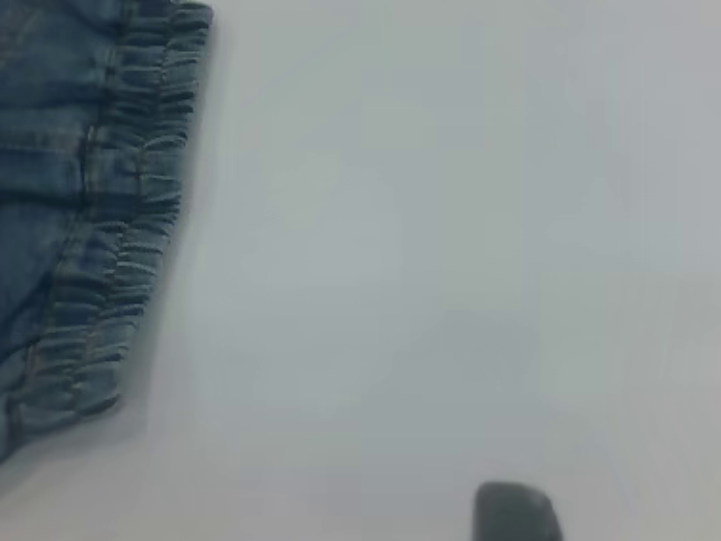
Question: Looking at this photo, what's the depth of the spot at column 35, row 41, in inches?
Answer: Around 21.4 in

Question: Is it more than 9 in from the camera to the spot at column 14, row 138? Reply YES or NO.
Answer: YES

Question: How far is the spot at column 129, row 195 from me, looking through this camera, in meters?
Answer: Around 0.502 m

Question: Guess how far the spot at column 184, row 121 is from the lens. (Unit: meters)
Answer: Around 0.525 m

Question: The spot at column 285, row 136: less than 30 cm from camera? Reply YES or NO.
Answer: NO

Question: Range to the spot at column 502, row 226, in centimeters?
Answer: Around 48.9 cm

